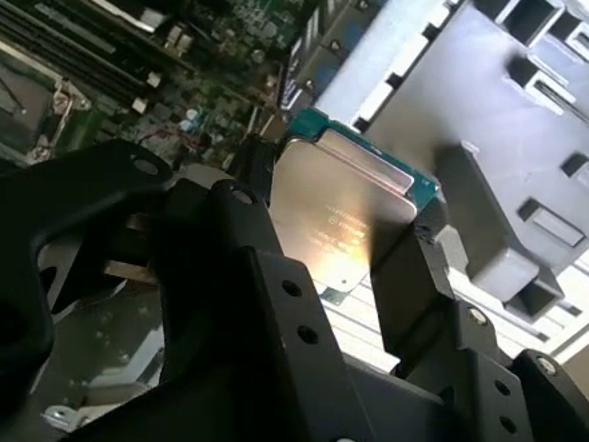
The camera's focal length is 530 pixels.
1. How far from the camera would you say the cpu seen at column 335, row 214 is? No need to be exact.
around 15 centimeters
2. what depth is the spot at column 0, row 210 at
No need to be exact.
around 8 centimeters
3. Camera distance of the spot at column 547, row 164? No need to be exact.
around 39 centimeters
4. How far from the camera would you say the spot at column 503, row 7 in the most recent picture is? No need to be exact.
around 30 centimeters
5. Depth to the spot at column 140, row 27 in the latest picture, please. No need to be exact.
around 27 centimeters
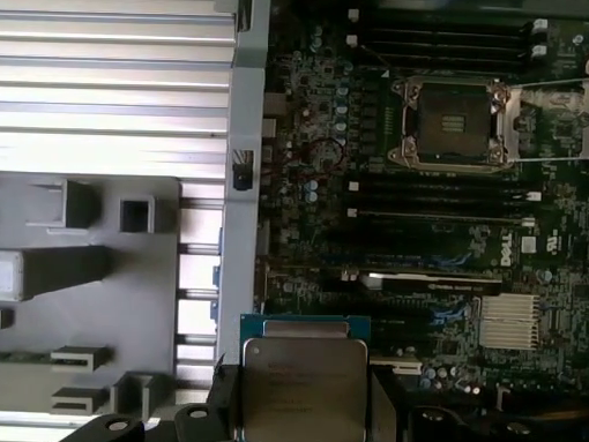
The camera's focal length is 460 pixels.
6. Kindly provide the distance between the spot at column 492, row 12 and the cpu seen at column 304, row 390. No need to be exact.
around 36 centimeters
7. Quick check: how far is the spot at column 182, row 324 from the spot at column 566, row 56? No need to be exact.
around 39 centimeters
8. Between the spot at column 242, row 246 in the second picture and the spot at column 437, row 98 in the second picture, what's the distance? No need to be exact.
around 24 centimeters
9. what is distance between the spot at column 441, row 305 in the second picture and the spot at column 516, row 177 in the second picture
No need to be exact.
around 12 centimeters
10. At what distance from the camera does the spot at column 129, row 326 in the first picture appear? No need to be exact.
around 36 centimeters
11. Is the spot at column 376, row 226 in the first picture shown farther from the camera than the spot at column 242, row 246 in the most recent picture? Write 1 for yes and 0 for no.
0
